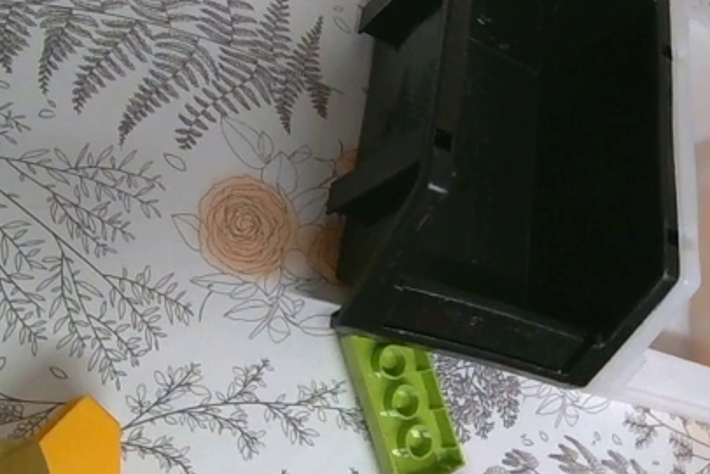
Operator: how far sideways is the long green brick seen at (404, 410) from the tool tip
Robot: Best guess: 0.9 cm to the right.
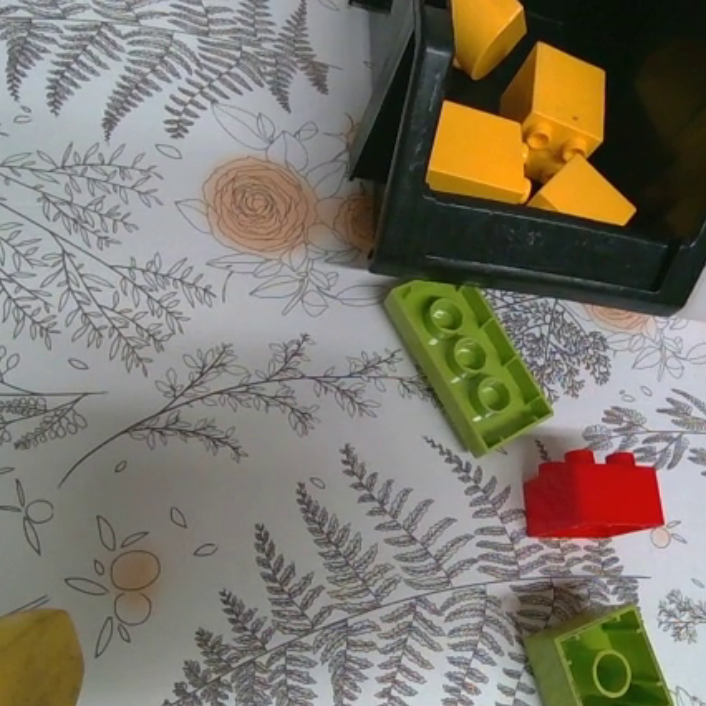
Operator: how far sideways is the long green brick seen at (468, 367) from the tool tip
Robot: Best guess: 2.6 cm to the right.
